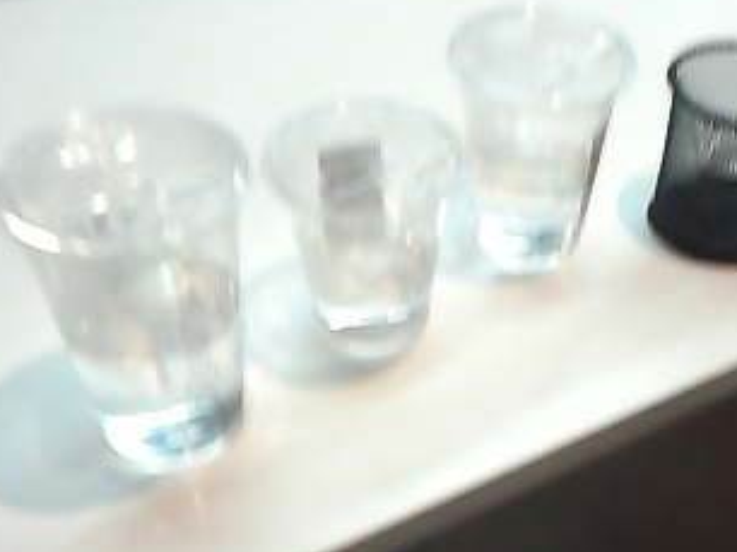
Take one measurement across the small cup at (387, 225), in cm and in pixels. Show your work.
True size ≈ 11.5 cm
Opposite edges: (342, 102), (423, 324)
Size in pixels = √((423 - 342)² + (324 - 102)²) = 236 px
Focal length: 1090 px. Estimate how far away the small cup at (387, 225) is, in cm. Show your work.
Distance from the camera = focal length · true size / size in pixels = 1090 · 11.5 / 236 = 53.1 cm
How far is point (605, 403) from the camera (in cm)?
54.3
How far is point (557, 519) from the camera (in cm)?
134.3
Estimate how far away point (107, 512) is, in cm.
47.8
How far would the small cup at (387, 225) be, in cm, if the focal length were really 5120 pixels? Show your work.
Distance from the camera = focal length · true size / size in pixels = 5120 · 11.5 / 236 = 249.5 cm
